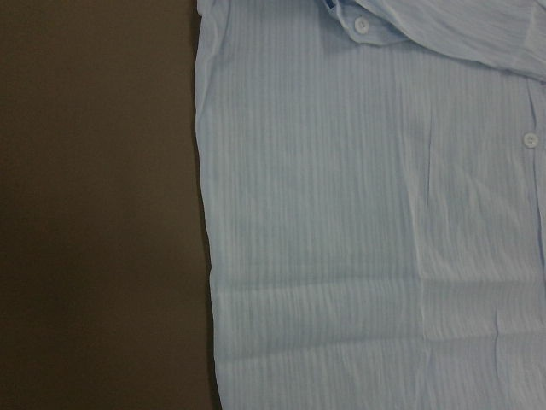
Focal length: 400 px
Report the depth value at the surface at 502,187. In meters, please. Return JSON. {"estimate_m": 0.310}
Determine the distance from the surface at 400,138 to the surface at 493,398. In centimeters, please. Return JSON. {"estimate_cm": 20.2}
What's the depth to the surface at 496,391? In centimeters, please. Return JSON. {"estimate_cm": 28.9}
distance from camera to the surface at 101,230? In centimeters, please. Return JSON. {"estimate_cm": 25.1}
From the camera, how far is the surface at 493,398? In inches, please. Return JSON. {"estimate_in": 11.4}
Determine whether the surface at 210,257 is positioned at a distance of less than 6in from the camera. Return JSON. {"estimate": false}
